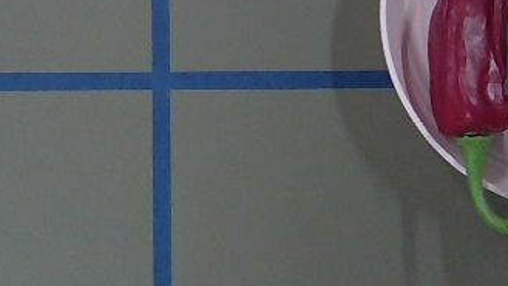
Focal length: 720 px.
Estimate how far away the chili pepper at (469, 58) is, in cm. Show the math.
Actual span ≈ 3.7 cm
Edges: (428, 58), (505, 58)
Span in the image = 505 - 428 = 77 px
Distance from the camera = focal length × actual span / span in the image = 720 × 3.7 / 77 = 34.6 cm
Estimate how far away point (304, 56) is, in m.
0.398
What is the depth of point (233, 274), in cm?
39.0
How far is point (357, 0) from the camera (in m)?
0.399
